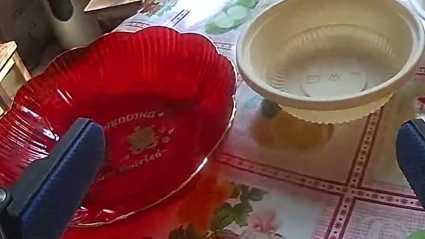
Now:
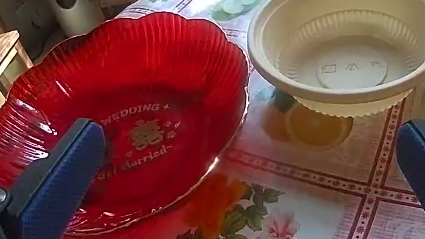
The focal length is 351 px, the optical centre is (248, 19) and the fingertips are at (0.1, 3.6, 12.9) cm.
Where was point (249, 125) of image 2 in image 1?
[238, 131]
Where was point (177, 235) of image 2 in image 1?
[170, 230]
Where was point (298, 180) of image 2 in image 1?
[281, 181]
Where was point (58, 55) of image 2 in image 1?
[60, 65]
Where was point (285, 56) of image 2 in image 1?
[271, 68]
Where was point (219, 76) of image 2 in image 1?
[210, 86]
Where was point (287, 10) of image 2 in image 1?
[275, 25]
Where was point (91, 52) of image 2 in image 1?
[91, 63]
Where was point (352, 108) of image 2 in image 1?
[332, 115]
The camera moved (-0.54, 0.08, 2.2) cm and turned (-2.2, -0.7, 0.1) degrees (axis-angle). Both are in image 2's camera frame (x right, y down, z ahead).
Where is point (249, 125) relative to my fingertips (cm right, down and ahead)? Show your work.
Match in image 1: (238, 131)
Lens distortion: small
With the camera's turn undone = (238, 131) rotated by (2.2, 0.7, -0.1) degrees = (243, 116)
Shift in y = 116 - 125 = -9 px, too small to triangulate
Estimated depth ≈ 24.4 cm
Right of the camera ≈ 0.1 cm
Down from the camera ≈ 7.6 cm
From the fingertips = (right, down, depth) - fingertips = (0.1, 7.6, 24.4) - (0.1, 3.6, 12.9) = (0.0, 4.0, 11.5) cm
Is that point where the fingertips would close? no
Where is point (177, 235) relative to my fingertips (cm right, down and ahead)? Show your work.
Match in image 1: (170, 230)
Lens distortion: significant, but it mostly cancels in the depth
With the camera's turn undone = (170, 230) rotated by (2.2, 0.7, -0.1) degrees = (176, 212)
Shift in y = 212 - 235 = -23 px
Pixels from centre = 212 - 19 = 193 px
Depth = (focal length * move down - pixels from centre * move ahead) / shift = (351 * 0.08 - 193 * 2.2) / (-23) = (28.08 - 424.6) / (-23) = -396.52 / (-23) = 17.2 cm
Right of the camera ≈ -4.1 cm
Down from the camera ≈ 12.5 cm
From the fingertips = (right, down, depth) - fingertips = (-4.1, 12.5, 17.2) - (0.1, 3.6, 12.9) = (-4.2, 8.9, 4.3) cm
Is that point where the fingertips would close? no
